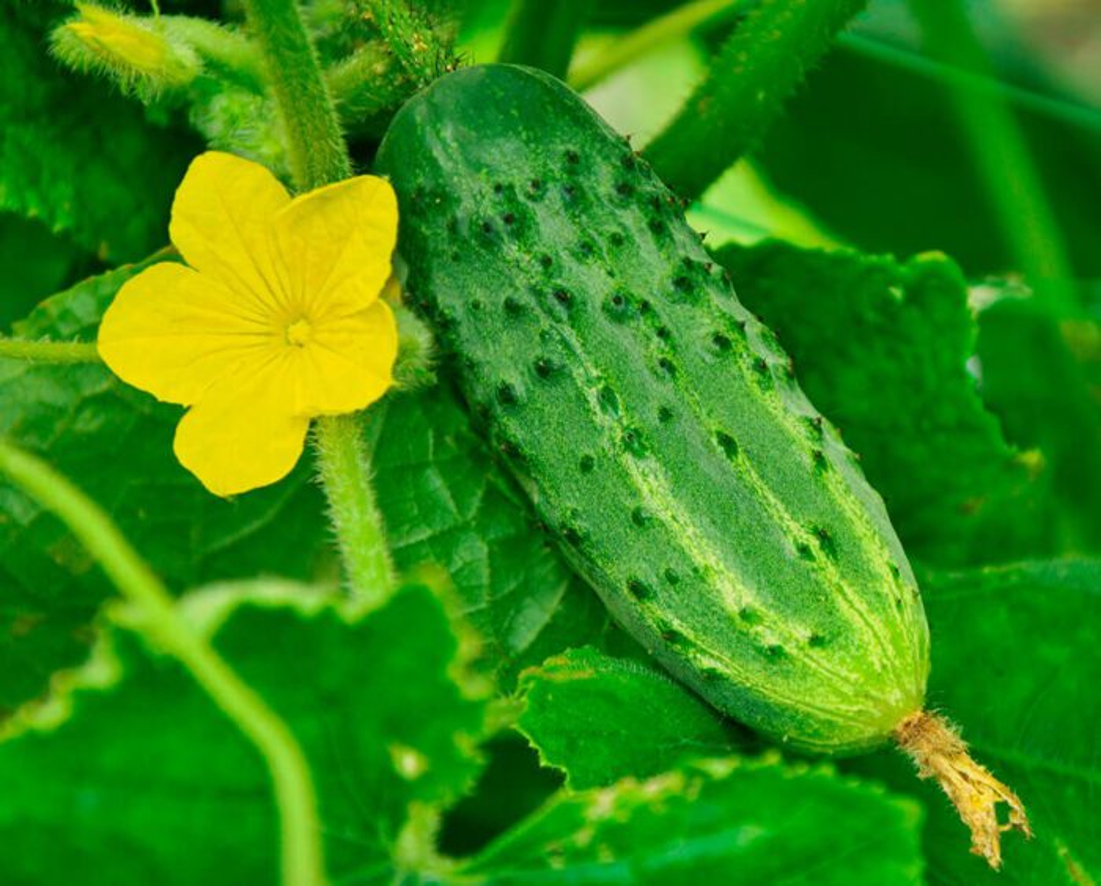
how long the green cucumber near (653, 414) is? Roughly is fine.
103 millimeters
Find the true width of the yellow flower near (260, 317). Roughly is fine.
40 millimeters
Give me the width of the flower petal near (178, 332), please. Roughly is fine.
18 millimeters
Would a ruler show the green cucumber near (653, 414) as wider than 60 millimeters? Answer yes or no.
no
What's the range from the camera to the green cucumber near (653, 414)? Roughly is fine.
298 millimeters
